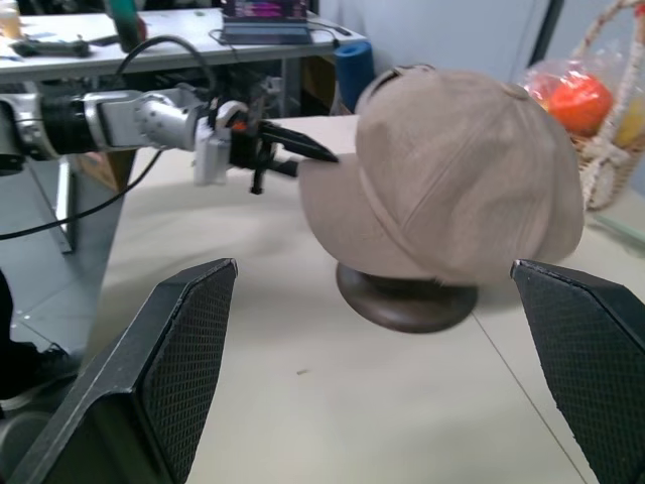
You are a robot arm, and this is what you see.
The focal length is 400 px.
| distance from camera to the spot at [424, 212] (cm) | 29.0 |
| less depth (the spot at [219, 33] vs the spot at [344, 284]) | spot at [344, 284] |
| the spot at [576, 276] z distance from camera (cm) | 8.0 |
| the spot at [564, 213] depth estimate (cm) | 31.2 |
